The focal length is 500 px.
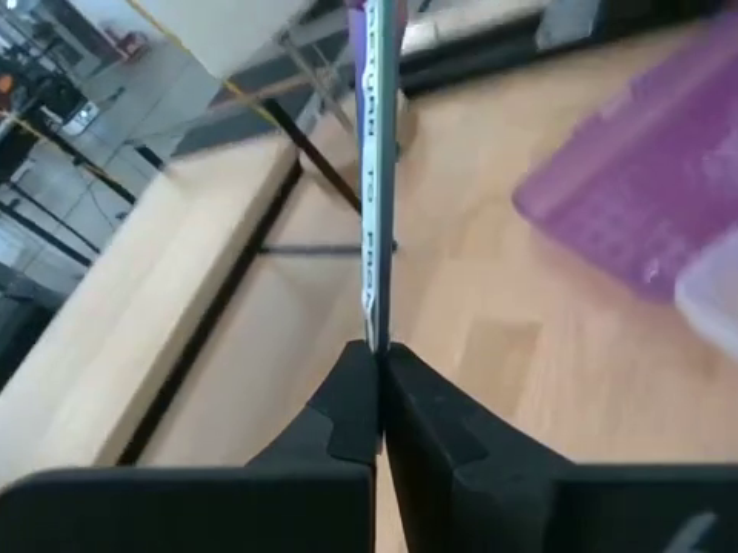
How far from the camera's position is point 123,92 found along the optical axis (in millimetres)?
3480

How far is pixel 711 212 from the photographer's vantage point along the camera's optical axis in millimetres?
307

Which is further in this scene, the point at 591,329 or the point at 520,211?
the point at 520,211

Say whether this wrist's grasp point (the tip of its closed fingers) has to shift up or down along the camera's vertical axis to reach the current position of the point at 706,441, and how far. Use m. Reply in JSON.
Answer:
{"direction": "down", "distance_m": 0.059}

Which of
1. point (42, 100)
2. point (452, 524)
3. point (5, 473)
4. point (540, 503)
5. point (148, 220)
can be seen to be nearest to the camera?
point (540, 503)

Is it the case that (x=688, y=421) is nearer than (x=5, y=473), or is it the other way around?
(x=688, y=421)

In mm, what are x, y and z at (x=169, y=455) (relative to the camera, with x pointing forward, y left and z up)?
(449, 186, -167)

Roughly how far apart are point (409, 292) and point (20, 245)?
10.075 ft

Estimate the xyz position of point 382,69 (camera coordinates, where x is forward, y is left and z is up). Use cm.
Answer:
(9.0, -0.2, 3.7)

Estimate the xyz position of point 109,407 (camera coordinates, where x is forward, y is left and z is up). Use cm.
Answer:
(27.5, 14.9, -7.6)

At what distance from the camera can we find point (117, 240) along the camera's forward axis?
44.0cm

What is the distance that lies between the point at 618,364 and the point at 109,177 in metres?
3.07

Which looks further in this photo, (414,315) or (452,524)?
(414,315)

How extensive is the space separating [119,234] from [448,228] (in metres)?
0.30

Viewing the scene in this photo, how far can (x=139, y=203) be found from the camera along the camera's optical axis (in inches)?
18.47

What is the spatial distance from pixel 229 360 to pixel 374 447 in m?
0.45

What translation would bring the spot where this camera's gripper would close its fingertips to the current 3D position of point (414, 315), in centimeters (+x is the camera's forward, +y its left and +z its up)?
(28.2, -3.2, -1.1)

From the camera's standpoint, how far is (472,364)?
337mm

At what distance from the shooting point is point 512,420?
0.30 m

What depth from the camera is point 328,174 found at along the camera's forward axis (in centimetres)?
38.3

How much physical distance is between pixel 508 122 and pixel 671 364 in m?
0.28

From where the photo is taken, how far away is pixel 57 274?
9.335 feet

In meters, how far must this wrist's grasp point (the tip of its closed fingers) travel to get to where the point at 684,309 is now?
0.20

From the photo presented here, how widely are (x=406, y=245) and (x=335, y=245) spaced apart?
3.54 inches

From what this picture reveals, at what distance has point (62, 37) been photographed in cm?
320.3

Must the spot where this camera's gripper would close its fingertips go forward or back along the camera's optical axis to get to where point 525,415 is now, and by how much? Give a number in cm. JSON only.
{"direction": "forward", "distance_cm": 18.9}

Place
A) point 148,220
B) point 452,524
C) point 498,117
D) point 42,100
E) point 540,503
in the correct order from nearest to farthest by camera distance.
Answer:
1. point 540,503
2. point 452,524
3. point 148,220
4. point 498,117
5. point 42,100
